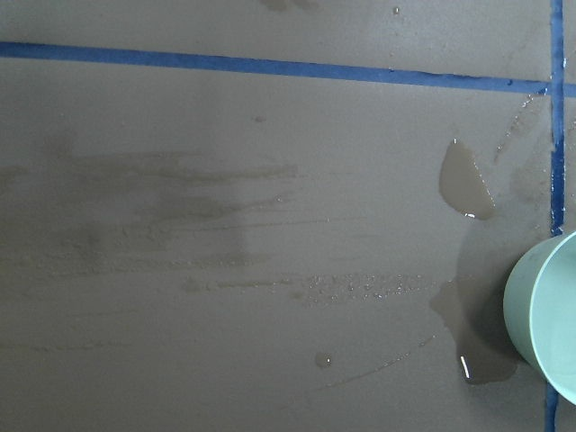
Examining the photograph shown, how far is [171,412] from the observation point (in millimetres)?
273

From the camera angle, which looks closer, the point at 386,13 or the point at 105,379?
the point at 105,379

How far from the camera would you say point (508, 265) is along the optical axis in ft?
0.98

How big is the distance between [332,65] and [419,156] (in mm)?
88

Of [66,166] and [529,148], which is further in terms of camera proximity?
[529,148]

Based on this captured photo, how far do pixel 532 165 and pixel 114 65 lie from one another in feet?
0.98

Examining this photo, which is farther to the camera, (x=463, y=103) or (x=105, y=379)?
(x=463, y=103)

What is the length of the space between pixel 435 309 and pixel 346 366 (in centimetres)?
7.4

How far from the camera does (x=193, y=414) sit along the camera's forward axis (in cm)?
27.4

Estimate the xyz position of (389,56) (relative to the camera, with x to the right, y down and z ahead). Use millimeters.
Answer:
(71, -114, 294)

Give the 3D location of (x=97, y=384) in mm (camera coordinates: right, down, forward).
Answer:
(-122, 107, 268)

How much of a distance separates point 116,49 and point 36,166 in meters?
0.09

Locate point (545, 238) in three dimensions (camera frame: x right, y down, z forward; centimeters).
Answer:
(18.7, 1.4, 30.3)

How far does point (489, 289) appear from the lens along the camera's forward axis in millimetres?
297

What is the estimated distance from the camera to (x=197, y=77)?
0.919 ft

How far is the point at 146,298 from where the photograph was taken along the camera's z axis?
0.27 metres

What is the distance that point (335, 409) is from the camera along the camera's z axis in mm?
284

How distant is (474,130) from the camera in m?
0.30

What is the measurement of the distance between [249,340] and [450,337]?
0.14m

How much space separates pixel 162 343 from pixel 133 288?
0.04 meters

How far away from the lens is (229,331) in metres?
0.28
